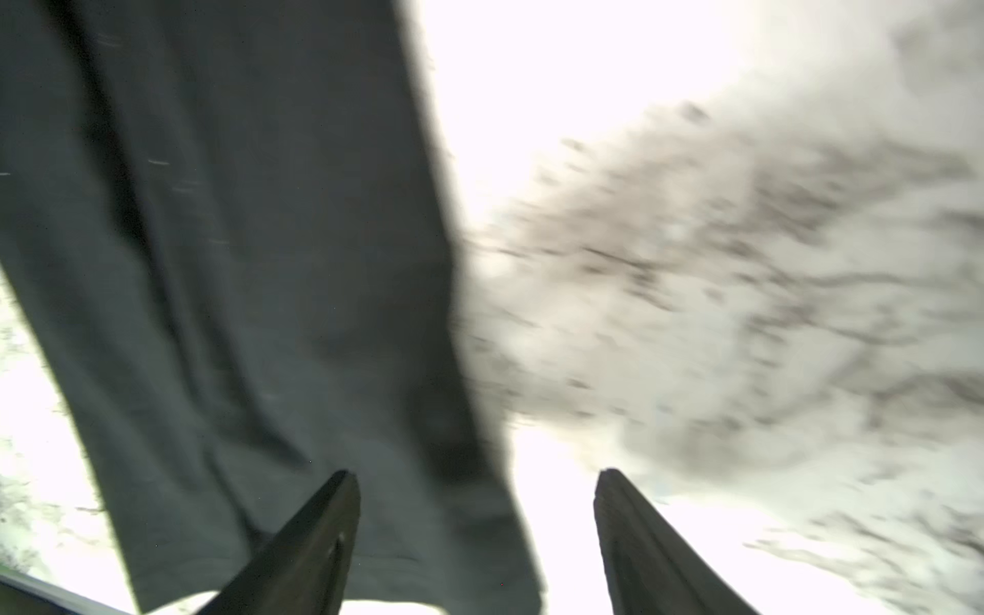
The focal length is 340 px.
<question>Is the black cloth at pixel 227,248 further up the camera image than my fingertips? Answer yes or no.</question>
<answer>yes</answer>
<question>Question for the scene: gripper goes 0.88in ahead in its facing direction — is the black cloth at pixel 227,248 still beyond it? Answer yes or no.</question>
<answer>yes</answer>
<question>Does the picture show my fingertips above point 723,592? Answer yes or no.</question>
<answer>yes</answer>
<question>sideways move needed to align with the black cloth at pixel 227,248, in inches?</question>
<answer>left by 3.6in</answer>
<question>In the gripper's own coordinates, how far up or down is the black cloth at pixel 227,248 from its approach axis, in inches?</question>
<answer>up by 1.9in</answer>
